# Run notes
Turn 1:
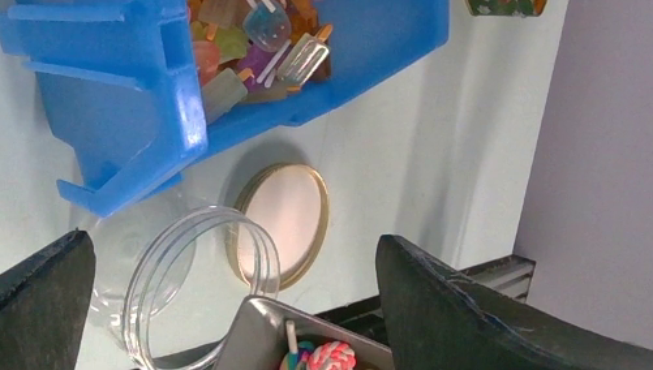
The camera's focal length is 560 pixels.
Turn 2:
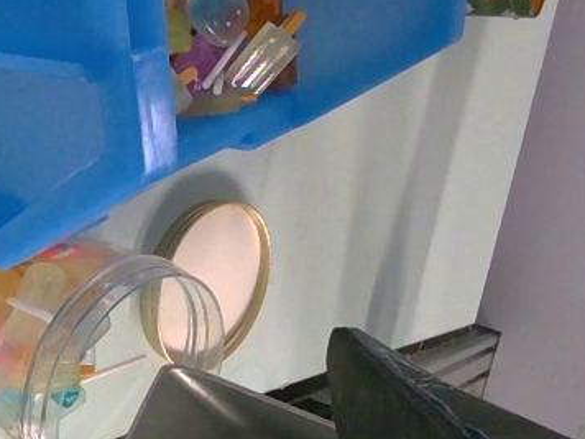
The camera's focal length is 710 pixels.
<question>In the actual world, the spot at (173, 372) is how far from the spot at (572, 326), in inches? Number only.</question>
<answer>25.8</answer>
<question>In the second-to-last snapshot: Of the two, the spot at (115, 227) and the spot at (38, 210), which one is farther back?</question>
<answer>spot at (115, 227)</answer>
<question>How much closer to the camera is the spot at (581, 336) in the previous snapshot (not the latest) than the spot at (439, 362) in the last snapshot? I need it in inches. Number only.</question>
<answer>24.0</answer>
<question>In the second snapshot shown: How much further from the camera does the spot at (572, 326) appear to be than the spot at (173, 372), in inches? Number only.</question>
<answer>22.3</answer>
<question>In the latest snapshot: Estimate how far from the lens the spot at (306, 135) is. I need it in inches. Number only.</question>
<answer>15.8</answer>
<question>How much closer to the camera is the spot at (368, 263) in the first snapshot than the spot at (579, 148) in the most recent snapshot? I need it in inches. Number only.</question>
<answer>12.4</answer>
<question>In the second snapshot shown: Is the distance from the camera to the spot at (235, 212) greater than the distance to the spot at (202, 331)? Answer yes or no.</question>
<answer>Yes.</answer>
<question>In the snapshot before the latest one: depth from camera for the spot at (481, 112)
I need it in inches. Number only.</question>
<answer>23.0</answer>
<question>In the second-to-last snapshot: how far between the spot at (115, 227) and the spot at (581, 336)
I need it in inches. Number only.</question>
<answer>9.1</answer>
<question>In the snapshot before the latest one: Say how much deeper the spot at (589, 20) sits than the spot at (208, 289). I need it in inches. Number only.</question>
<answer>17.1</answer>
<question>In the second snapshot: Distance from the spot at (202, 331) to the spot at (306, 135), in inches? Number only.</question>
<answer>6.6</answer>
